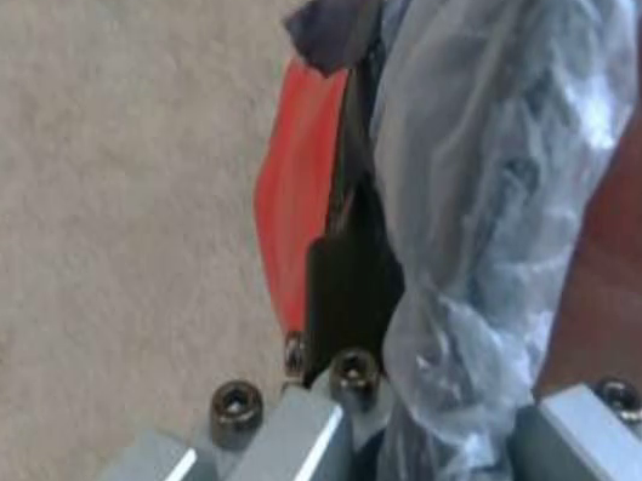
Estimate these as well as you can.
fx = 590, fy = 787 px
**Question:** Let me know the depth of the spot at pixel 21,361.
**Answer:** roughly 39.9 centimeters

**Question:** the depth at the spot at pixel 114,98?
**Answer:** roughly 44.0 centimeters

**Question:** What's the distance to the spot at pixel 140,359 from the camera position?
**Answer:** roughly 42.9 centimeters

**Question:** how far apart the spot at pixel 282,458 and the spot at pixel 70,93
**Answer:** roughly 40.3 centimeters

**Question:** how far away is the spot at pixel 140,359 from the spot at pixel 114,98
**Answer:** roughly 14.6 centimeters

